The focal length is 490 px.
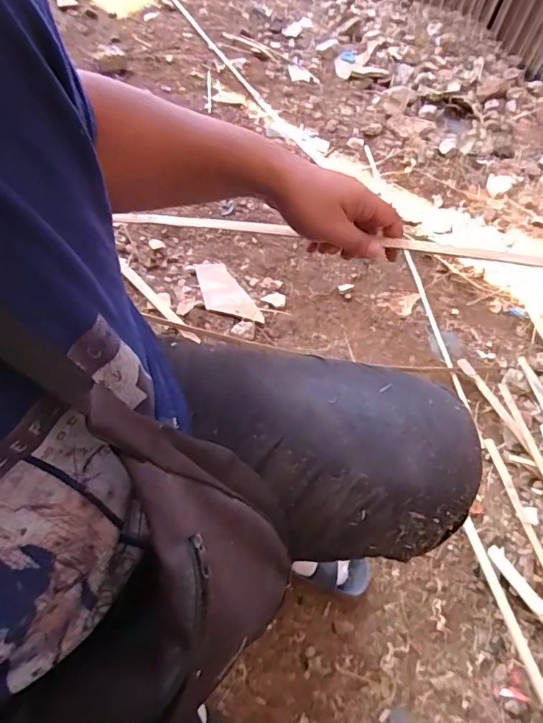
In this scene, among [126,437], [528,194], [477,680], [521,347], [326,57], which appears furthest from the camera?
[326,57]

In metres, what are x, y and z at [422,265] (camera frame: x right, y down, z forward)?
(0.351, -0.223, 1.138)

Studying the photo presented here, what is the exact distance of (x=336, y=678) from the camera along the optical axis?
0.70m

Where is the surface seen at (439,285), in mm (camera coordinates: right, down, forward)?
(380, -173, 1106)

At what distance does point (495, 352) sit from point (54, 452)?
3.162 ft

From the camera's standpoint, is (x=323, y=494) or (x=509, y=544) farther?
(x=509, y=544)

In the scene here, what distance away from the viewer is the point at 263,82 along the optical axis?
4.781 feet

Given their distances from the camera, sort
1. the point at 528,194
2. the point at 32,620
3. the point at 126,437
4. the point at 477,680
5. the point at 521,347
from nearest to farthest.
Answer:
the point at 126,437 → the point at 32,620 → the point at 477,680 → the point at 521,347 → the point at 528,194

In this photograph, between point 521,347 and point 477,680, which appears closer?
point 477,680

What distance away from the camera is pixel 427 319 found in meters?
1.05

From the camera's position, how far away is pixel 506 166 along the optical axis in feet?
4.28

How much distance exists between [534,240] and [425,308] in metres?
0.34

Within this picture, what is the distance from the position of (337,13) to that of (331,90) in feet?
1.46

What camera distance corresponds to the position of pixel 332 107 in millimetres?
1402

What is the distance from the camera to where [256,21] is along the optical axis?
1.62m

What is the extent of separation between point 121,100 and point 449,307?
849mm

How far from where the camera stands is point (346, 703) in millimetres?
681

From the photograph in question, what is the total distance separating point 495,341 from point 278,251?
1.686ft

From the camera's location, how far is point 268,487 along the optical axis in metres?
0.39

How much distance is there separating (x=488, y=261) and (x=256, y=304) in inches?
22.25

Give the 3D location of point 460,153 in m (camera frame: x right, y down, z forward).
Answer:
(0.513, -0.565, 1.332)

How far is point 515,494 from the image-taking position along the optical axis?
0.85m

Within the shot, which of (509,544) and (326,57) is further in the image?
(326,57)
